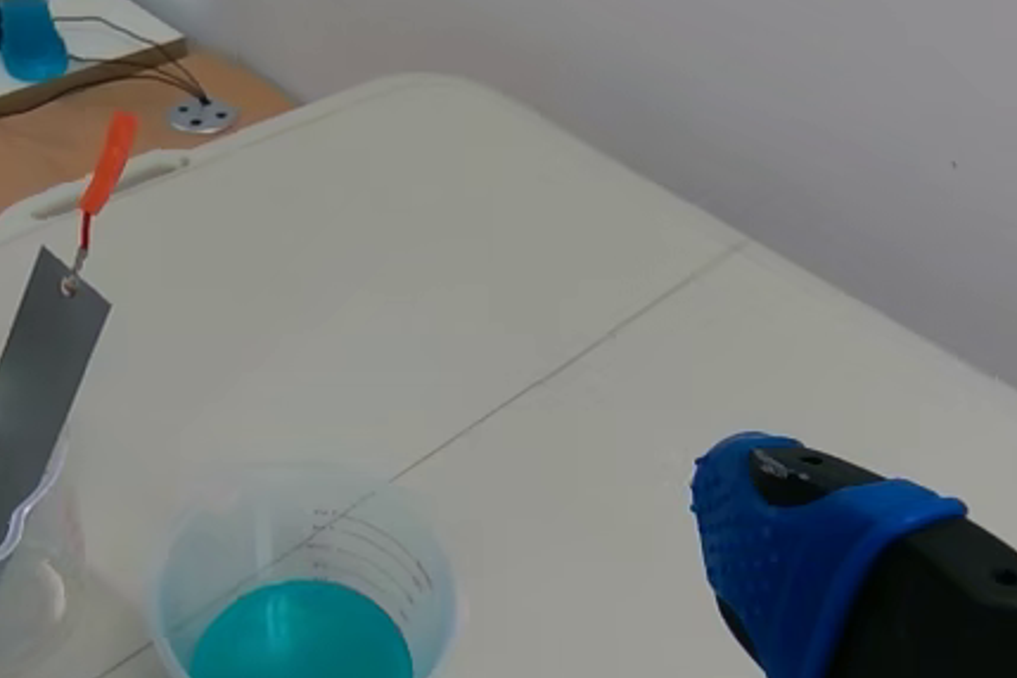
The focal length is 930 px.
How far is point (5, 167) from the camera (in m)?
0.90
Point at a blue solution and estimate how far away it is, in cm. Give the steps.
Position in the image: (34, 50)
Endpoints: (1, 36), (60, 36)
Apparent size = 60 - 1 = 59 px
Actual size: about 6.0 cm
Distance = focal length * actual size / apparent size = 930 * 6.0 / 59 = 94.6 cm
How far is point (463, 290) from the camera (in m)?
0.53
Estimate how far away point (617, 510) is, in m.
0.44
